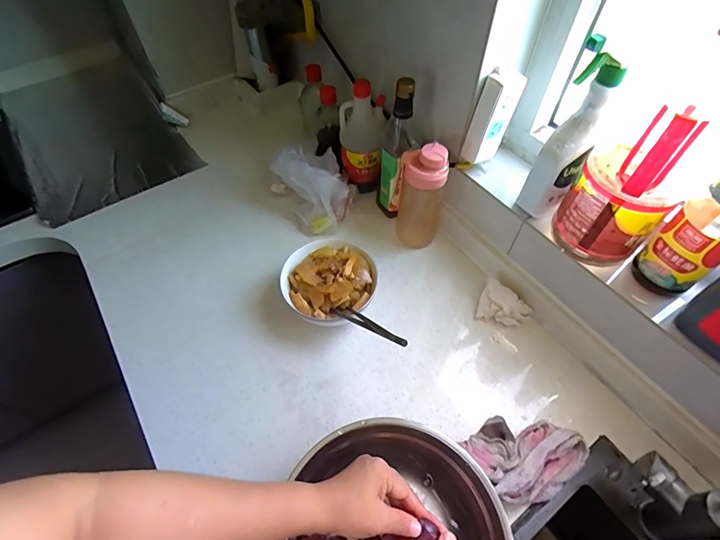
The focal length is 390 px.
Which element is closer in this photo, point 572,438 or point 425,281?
point 572,438

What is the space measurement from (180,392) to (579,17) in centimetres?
75.4

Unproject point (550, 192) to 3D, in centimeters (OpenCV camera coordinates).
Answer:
(26.9, -10.9, 55.1)

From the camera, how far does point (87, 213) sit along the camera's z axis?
2.648ft

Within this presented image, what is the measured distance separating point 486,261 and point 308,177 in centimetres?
34.5

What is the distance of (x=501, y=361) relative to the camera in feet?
1.99

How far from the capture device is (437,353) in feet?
2.00

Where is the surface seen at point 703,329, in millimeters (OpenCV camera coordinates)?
(392, 67, 446)

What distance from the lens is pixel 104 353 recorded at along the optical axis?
1.20m

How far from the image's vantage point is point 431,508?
49.8 centimetres

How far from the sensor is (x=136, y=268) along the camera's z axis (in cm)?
72.5

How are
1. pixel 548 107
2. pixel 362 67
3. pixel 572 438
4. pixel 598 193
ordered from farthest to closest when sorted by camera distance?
pixel 362 67 → pixel 548 107 → pixel 572 438 → pixel 598 193

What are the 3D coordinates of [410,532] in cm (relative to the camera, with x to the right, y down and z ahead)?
(5.2, 26.9, 40.2)

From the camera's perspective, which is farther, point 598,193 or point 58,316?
point 58,316

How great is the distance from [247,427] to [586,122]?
0.60 m

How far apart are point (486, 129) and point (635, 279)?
0.29 metres

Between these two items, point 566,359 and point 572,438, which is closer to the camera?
point 572,438

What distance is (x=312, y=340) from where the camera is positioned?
621 millimetres

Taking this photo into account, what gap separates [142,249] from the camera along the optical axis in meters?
0.75

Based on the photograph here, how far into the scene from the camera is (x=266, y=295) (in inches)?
26.56

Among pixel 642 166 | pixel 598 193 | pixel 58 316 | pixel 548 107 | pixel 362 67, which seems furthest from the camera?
pixel 58 316

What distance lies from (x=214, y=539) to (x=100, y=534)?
0.09 m

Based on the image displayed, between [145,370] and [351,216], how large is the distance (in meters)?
0.43
